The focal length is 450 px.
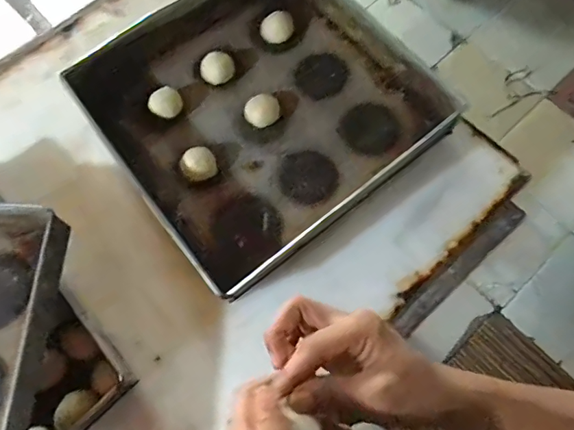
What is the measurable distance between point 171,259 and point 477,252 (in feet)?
1.39

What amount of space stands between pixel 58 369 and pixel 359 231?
41.5 cm

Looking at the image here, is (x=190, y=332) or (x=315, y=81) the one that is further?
(x=315, y=81)

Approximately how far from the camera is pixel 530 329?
1578 millimetres

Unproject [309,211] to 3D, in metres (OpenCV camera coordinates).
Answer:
(0.031, -0.004, 0.627)

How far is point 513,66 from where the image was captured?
244.8 centimetres

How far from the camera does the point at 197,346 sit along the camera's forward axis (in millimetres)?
588

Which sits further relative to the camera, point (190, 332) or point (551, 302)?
point (551, 302)

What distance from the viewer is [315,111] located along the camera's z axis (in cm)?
68.2

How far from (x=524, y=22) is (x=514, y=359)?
1.82 metres

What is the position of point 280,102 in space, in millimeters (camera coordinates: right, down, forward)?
(-10, -169, 678)

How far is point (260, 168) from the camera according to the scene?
667 millimetres

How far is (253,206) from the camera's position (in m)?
0.64

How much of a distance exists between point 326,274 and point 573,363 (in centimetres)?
137.6

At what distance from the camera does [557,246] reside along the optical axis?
1506 millimetres

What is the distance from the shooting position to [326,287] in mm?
604

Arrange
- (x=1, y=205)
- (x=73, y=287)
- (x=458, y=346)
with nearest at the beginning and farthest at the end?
(x=1, y=205), (x=73, y=287), (x=458, y=346)

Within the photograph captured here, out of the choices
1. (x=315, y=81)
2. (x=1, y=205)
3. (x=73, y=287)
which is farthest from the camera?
(x=315, y=81)

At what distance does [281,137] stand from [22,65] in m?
0.45

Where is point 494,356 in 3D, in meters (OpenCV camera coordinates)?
(0.665, 0.455, 1.450)

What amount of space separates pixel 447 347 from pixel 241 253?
3.519ft

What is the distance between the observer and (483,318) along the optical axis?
1488mm
